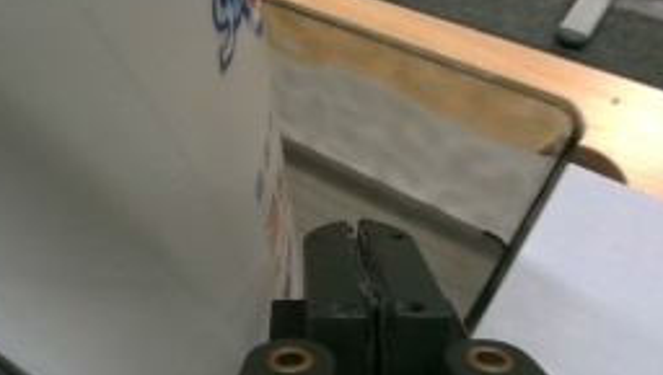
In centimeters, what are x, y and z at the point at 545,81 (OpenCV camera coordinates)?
(11.7, -5.8, 32.1)

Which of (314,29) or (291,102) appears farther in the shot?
(291,102)

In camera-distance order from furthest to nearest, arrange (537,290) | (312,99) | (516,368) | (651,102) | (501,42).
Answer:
(501,42) → (651,102) → (312,99) → (537,290) → (516,368)

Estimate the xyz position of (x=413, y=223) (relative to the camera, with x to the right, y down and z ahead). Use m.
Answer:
(0.034, 0.016, 0.238)

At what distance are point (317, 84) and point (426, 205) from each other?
0.225ft

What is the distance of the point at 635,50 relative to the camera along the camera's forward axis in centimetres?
127.4

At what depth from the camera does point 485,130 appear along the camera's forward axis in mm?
201

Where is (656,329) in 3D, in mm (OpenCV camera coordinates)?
(119, 53, 208)

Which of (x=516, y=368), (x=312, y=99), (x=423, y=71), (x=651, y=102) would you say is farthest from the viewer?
(x=651, y=102)

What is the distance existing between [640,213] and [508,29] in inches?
47.03

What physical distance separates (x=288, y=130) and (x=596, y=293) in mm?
148

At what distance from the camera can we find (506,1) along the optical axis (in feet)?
4.614

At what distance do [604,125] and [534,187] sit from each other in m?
0.125

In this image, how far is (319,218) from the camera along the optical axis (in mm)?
242

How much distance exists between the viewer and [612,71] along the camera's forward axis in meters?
1.237

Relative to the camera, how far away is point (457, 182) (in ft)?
0.738

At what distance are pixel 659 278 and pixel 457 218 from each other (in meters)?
0.080

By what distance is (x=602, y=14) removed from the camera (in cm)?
131.9

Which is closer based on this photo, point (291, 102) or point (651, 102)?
point (291, 102)

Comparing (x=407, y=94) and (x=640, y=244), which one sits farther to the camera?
(x=640, y=244)

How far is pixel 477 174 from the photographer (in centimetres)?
21.6

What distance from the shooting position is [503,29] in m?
1.343

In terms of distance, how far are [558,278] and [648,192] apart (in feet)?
0.279
